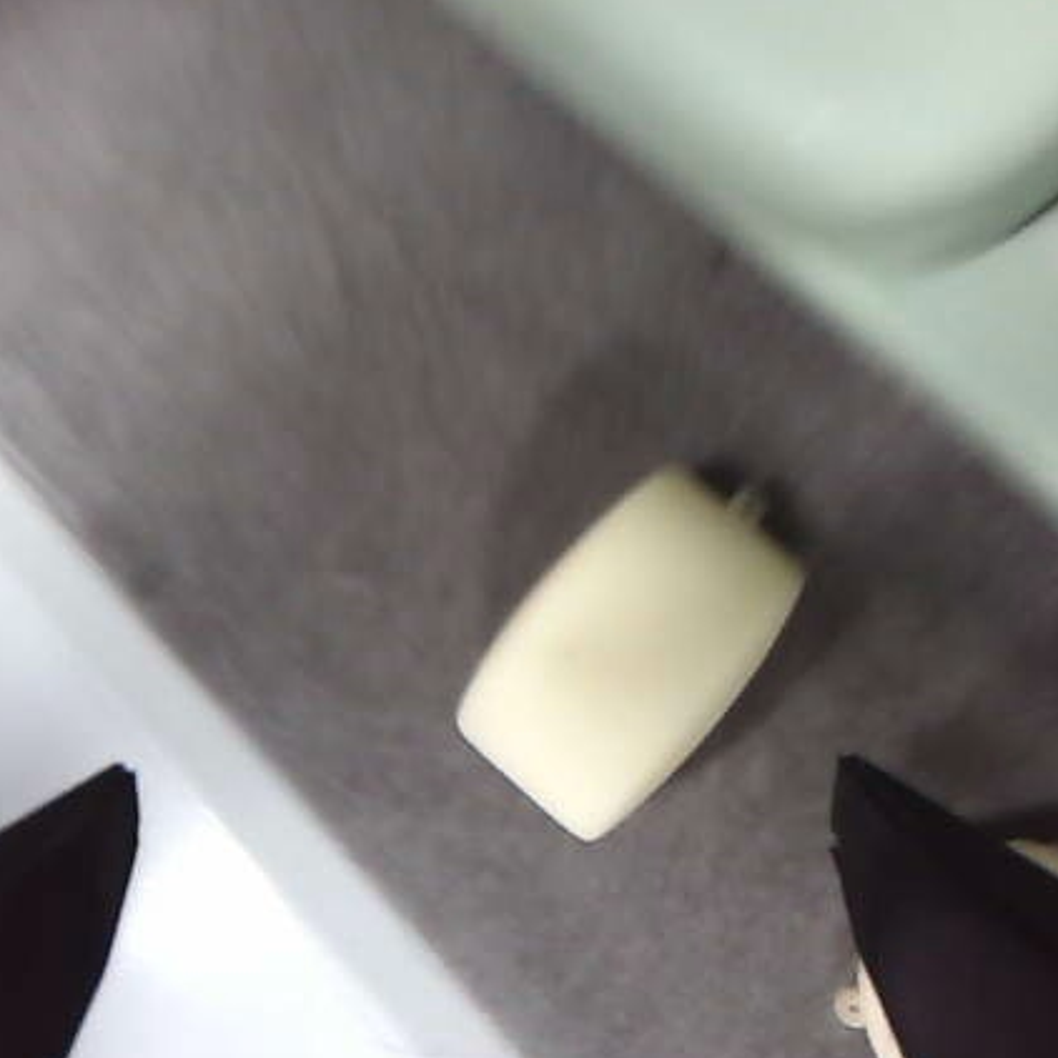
Tell me how long the smooth roll is, end to end.
A) 11.2 cm
B) 6.9 cm
Answer: B
The smooth roll less wide than 5.5 cm?
A) No
B) Yes
Answer: B
How far is the table from where the picture was taken?
A) 51.2 cm
B) 24.1 cm
Answer: B
